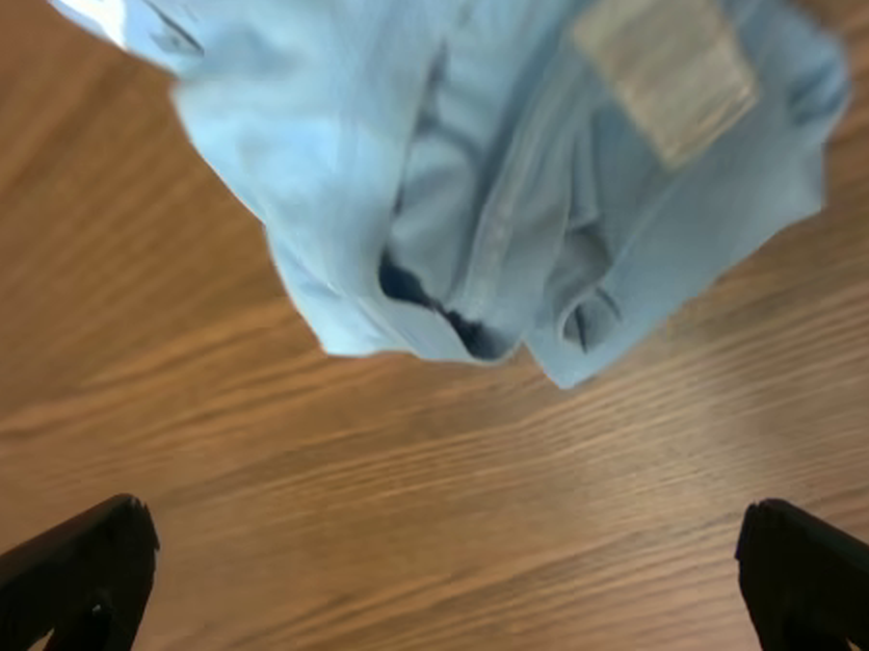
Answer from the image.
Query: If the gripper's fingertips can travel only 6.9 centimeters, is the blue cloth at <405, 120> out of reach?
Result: Yes
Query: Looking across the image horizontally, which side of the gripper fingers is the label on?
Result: Right
